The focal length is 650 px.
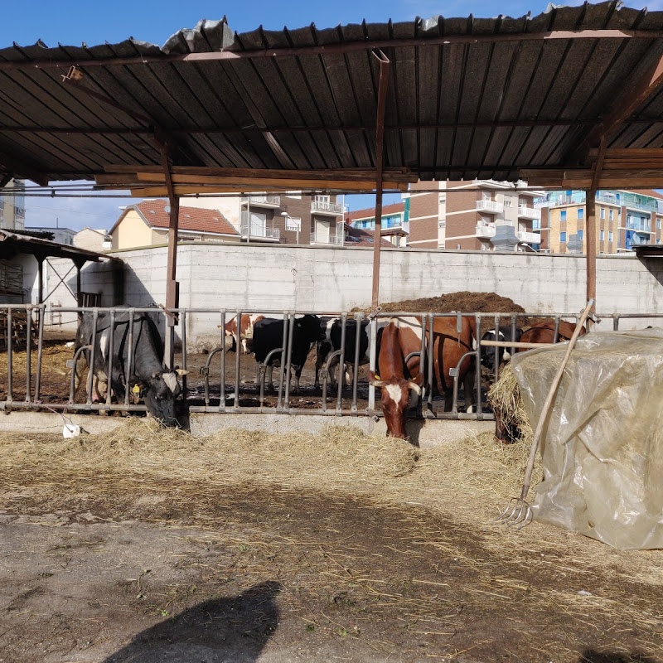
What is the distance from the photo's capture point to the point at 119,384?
339 inches

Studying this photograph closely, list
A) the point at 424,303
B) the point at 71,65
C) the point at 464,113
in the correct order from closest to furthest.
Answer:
the point at 71,65, the point at 464,113, the point at 424,303

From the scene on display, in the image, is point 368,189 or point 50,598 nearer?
point 50,598

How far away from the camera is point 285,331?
7.84 metres

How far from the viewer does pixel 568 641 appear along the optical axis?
10.8 ft

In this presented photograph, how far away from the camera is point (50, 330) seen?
2386 cm

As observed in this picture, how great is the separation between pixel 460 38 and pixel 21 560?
17.0 feet

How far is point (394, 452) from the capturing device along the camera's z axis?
673 cm

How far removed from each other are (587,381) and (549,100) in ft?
11.3

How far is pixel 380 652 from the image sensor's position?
123 inches

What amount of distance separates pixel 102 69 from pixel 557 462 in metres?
5.49

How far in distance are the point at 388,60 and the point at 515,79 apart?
1436 mm

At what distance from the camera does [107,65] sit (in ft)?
19.9

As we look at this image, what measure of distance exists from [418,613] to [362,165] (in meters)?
6.71

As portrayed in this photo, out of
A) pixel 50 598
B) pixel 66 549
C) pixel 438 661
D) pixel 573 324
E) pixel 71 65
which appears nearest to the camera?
pixel 438 661

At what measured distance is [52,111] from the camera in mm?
7445

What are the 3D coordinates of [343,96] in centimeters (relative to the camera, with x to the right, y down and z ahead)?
(13, -248, 684)

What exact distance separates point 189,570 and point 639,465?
10.5 feet

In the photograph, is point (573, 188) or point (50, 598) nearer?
point (50, 598)

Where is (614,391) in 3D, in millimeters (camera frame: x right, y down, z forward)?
(2095, 445, 4797)

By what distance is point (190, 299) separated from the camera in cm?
1998

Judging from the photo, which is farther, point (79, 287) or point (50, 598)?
point (79, 287)

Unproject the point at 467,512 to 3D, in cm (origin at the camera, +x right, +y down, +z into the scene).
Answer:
(114, 151, 540)
